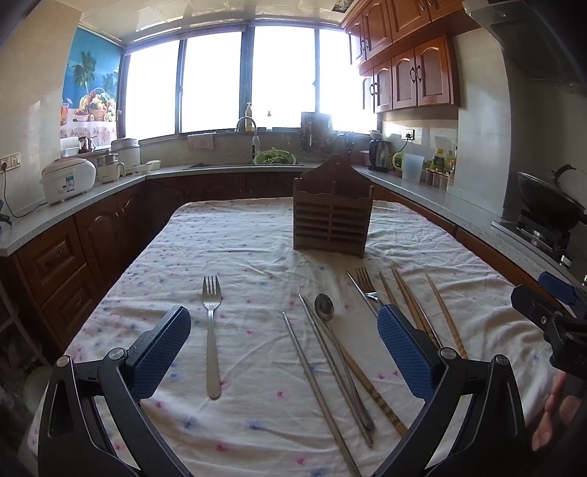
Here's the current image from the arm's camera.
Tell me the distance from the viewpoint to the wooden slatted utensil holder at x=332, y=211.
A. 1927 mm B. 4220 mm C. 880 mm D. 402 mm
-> D.
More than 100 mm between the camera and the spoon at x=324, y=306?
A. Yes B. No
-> A.
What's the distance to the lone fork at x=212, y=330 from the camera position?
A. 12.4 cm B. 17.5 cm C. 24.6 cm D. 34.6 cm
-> C.
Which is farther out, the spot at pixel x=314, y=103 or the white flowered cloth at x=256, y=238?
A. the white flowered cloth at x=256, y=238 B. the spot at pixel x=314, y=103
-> B.
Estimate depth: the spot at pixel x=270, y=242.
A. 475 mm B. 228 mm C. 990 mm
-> A.
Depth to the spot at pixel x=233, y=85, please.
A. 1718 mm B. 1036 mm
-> A.
